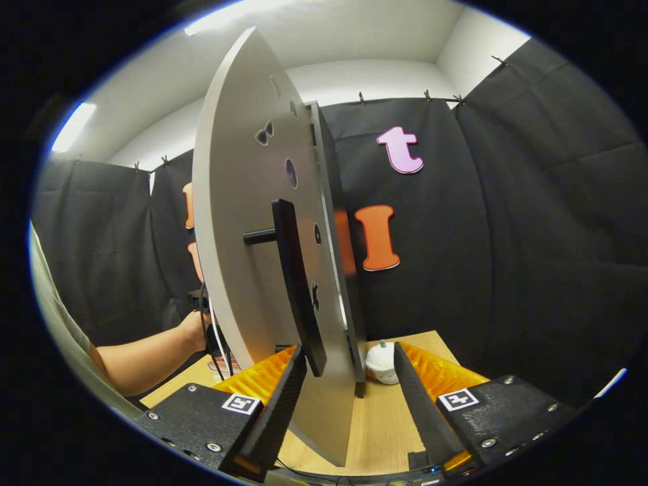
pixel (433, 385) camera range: 73 millimetres
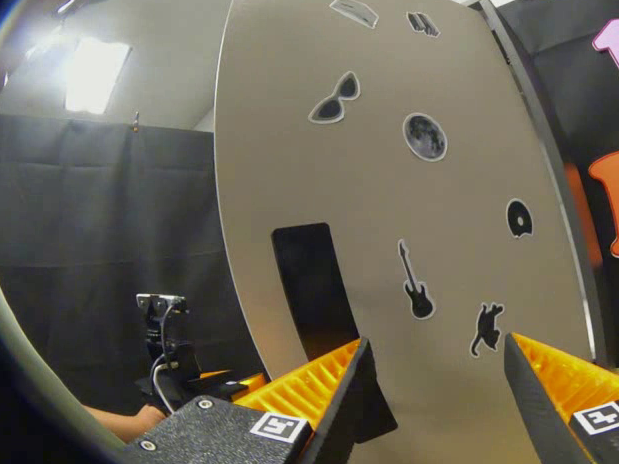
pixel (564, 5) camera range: 472 millimetres
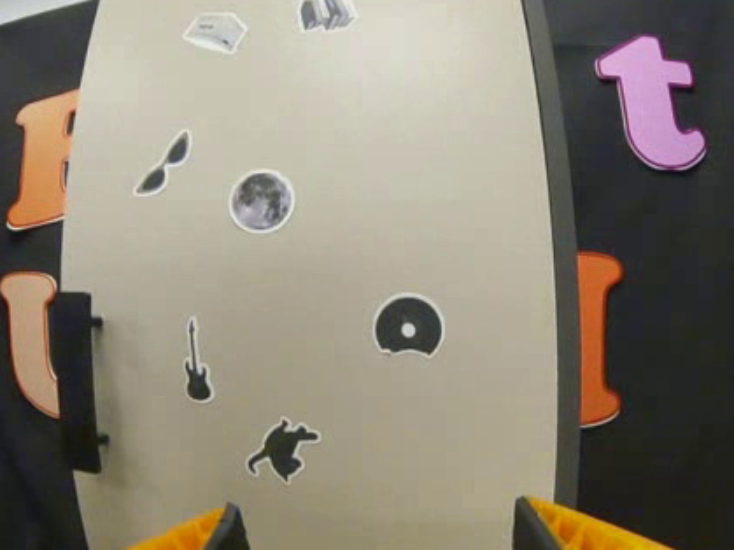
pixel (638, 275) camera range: 757 millimetres
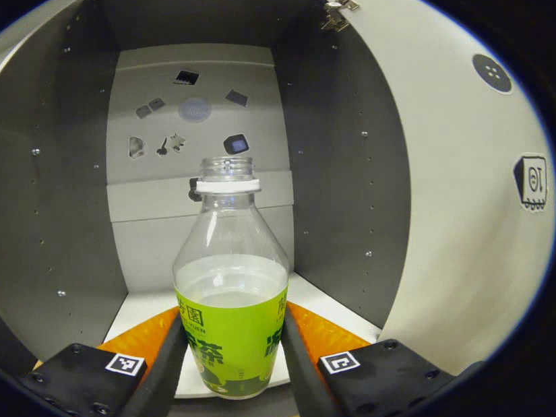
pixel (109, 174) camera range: 297 millimetres
